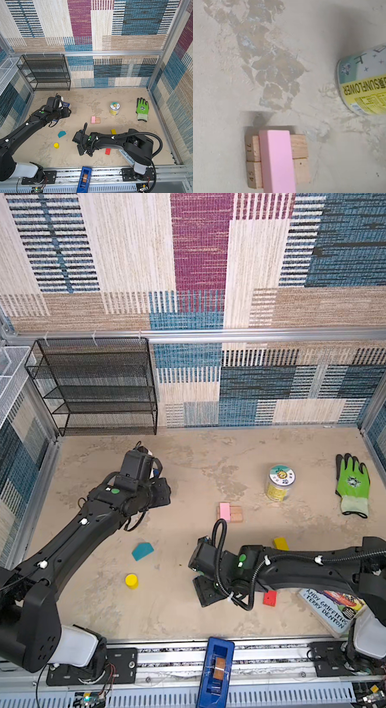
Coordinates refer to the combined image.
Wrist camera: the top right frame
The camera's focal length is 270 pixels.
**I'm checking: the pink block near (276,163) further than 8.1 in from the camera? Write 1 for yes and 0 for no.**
1

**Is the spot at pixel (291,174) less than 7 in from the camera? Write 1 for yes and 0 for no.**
0

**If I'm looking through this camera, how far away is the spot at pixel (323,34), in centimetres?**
Looks like 43.9 cm.

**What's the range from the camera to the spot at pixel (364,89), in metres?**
0.410 m.

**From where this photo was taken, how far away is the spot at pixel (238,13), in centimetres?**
That's 33.8 cm.

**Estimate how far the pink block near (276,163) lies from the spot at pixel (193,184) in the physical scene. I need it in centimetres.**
My estimate is 8.7 cm.

